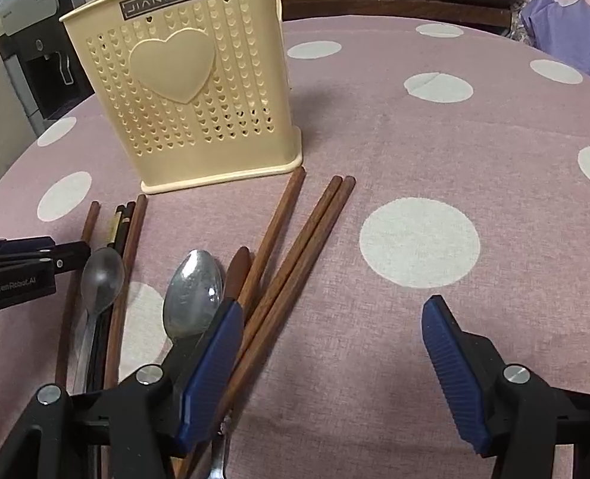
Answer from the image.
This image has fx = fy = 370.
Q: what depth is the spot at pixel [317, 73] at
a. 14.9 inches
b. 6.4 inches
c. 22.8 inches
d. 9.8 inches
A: a.
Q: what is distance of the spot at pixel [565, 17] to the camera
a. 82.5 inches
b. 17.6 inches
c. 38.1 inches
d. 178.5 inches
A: b.
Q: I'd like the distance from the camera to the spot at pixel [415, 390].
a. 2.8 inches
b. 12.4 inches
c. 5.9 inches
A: c.
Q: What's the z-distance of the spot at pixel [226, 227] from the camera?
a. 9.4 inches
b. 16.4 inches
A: a.
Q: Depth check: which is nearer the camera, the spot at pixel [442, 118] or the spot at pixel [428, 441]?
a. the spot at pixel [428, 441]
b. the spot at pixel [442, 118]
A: a.
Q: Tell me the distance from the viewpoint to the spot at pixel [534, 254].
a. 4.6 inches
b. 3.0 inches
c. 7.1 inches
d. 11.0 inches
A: c.
